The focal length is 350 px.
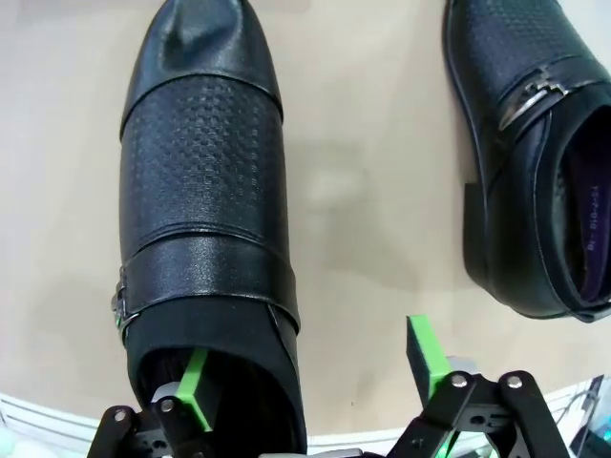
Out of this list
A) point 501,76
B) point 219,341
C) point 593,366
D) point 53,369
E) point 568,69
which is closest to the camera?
point 219,341

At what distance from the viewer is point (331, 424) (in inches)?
9.05

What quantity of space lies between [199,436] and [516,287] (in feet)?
0.550

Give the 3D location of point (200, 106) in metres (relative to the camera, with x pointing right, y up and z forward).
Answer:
(-0.044, 0.054, 0.133)

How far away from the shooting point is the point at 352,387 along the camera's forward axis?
0.742 feet

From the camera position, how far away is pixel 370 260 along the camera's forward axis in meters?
0.211

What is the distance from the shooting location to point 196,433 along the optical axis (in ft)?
0.292

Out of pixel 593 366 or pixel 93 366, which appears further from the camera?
pixel 593 366

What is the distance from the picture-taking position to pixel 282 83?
18.6cm

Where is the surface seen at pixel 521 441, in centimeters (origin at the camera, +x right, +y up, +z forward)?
(5.7, -5.4, 6.7)

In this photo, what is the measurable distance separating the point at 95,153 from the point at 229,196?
113 mm

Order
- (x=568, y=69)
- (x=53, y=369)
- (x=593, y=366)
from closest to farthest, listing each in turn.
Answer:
(x=568, y=69)
(x=53, y=369)
(x=593, y=366)

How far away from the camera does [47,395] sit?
0.647 feet

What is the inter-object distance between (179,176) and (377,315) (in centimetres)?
15.1

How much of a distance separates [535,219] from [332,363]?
0.152m

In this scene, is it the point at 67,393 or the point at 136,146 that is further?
the point at 67,393

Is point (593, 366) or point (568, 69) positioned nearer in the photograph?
point (568, 69)

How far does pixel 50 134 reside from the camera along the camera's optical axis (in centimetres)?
17.0

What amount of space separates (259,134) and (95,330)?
0.551ft

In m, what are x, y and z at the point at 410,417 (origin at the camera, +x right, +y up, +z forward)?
(0.082, -0.143, 0.239)

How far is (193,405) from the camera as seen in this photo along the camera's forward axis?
0.092 meters

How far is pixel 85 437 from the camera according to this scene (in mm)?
212

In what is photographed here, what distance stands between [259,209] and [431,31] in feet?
0.556
